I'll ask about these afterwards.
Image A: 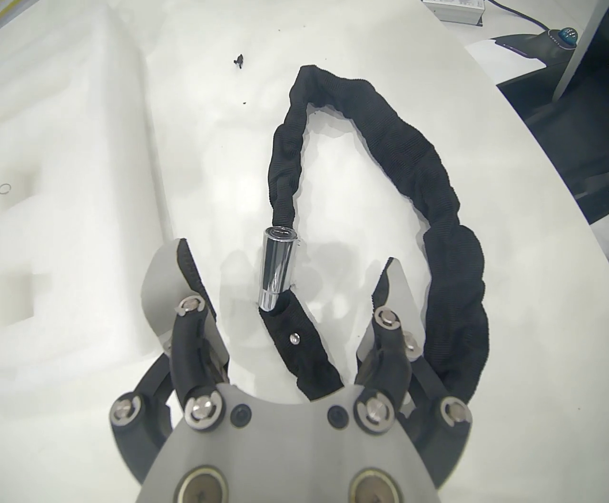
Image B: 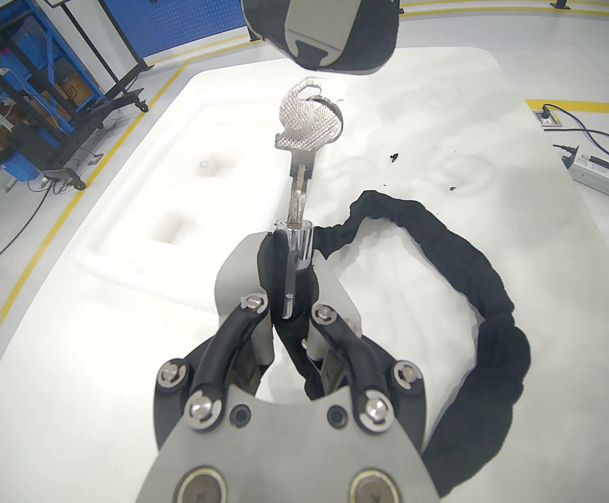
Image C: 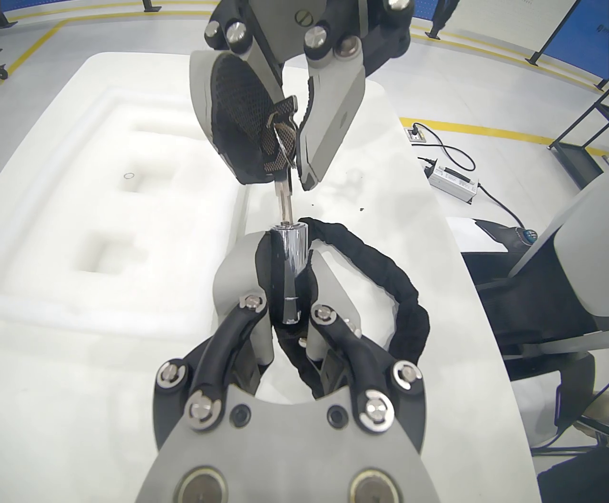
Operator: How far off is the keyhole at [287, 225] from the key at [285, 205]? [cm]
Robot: I'd say 0.9 cm.
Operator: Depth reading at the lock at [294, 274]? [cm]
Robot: Maybe 10.4 cm.
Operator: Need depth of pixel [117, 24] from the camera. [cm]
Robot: I'd estimate 175.6 cm.
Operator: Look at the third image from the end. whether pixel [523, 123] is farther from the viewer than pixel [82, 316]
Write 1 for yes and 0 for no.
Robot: 1
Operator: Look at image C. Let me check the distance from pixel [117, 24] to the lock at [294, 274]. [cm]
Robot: Approximately 303.9 cm.
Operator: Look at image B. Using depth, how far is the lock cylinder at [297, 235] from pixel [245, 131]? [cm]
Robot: It's about 24.6 cm.
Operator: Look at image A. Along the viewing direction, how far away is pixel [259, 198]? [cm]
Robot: It's about 17.1 cm away.
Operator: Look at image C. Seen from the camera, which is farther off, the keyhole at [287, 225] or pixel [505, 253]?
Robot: I think pixel [505, 253].
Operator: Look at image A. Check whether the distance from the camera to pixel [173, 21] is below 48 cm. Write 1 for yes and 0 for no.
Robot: 1
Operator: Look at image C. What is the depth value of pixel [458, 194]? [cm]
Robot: 116.4 cm.
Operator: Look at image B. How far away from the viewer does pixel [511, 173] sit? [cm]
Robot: Close to 22.5 cm.
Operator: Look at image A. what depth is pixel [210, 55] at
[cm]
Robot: Around 20.4 cm.
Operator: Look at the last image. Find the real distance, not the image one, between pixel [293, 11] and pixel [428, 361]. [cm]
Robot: About 28.3 cm.
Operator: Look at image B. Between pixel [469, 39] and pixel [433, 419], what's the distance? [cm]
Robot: I get 258.4 cm.
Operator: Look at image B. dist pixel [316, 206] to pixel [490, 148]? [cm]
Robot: Estimated: 21.3 cm.
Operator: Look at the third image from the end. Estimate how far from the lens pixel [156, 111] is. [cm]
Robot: Close to 19.8 cm.
